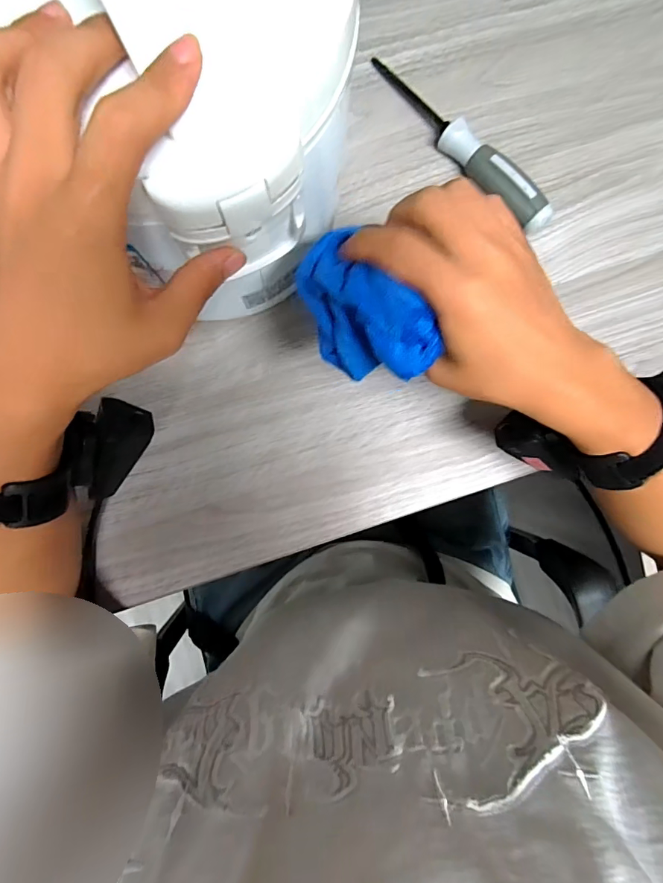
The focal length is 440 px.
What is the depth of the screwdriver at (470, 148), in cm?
37.2
